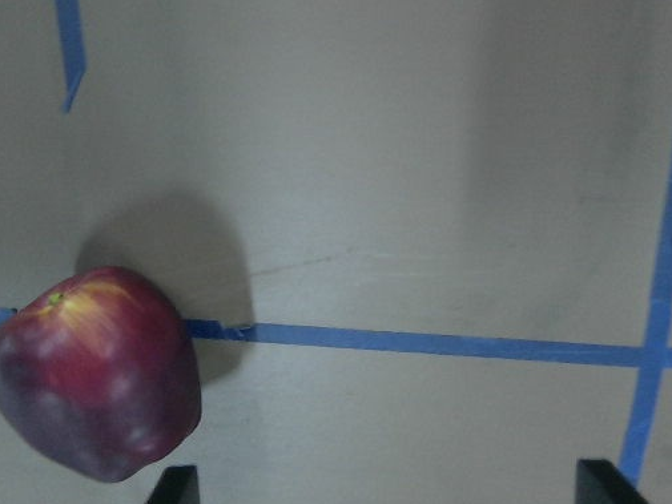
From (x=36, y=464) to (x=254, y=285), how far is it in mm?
165

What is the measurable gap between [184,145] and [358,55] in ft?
0.267

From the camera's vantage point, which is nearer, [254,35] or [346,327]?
[254,35]

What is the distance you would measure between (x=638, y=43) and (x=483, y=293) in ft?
0.364

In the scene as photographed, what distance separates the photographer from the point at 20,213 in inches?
11.00

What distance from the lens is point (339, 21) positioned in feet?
0.769

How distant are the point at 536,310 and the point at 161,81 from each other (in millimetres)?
182

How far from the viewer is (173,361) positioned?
0.247m

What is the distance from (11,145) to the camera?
0.269 m

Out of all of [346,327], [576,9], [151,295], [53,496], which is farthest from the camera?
[53,496]

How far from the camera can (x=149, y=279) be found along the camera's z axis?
0.921 feet

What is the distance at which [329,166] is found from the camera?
25.3 cm

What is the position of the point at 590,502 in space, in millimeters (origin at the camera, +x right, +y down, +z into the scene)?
(56, 55, 136)

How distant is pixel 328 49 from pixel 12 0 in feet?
0.425

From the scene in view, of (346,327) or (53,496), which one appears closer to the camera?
(346,327)

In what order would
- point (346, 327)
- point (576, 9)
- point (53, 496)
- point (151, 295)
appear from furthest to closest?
point (53, 496)
point (346, 327)
point (151, 295)
point (576, 9)

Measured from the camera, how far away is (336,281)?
0.883 ft

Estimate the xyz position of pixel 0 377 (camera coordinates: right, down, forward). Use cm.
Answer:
(-12.7, 4.8, 23.5)

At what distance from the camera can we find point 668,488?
280mm

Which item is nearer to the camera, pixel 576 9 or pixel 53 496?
pixel 576 9

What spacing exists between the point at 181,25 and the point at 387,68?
8.3 cm

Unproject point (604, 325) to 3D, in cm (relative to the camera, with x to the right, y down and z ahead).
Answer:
(11.3, 3.1, 25.9)

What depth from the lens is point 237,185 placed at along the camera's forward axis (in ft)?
0.857
